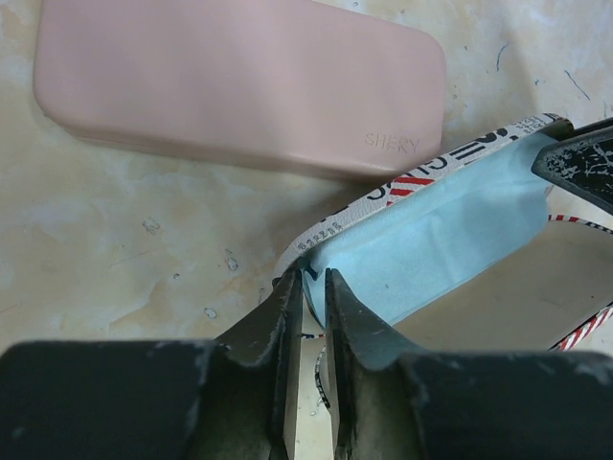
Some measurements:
1. Let me know the depth of pixel (422, 199).
6.5 in.
2. From where this photo was taken, how far away is the blue cloth located at (431, 240)?
That's 7.1 in.
3. Pixel (494, 329) — depth?
Its depth is about 6.8 in.
4. Let me know the depth of the pink case located at (239, 77).
The pink case located at (239, 77) sits about 5.7 in away.
5. Pixel (232, 446) is how far from the camera?
About 1.9 in from the camera.
6. Say the depth of pixel (339, 298).
4.3 in.
7. Compute the depth of pixel (430, 326) in camera coordinates.
Looks like 7.2 in.
